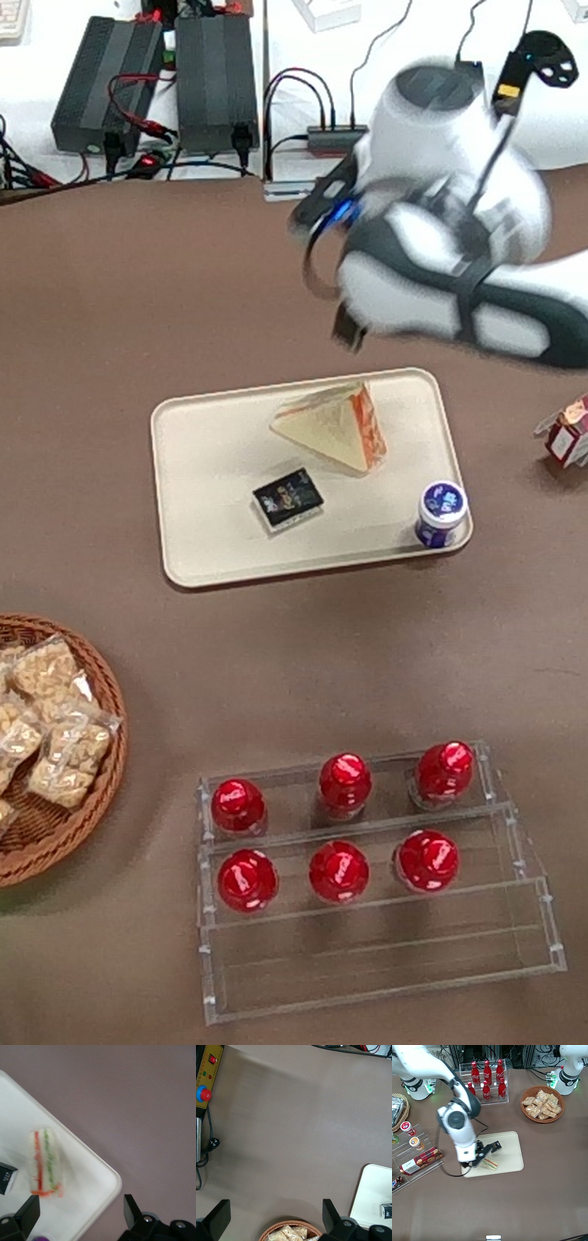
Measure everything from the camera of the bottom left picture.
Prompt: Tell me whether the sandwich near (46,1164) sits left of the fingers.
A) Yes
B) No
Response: A

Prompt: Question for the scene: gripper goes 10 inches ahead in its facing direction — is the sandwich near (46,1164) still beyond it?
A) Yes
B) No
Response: B

